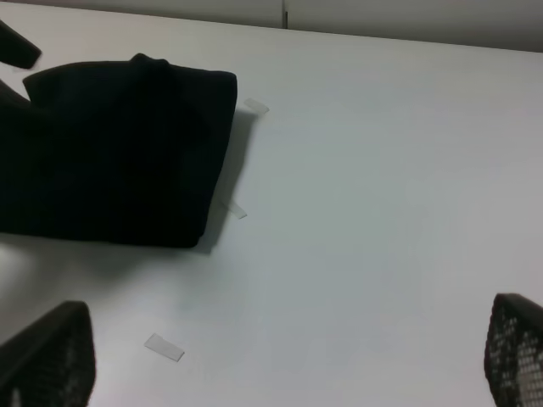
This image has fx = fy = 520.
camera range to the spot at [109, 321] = 410 mm.
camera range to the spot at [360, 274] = 437 mm.
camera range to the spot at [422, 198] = 491 mm.
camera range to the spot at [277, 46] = 655 mm.
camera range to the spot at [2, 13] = 701 mm.
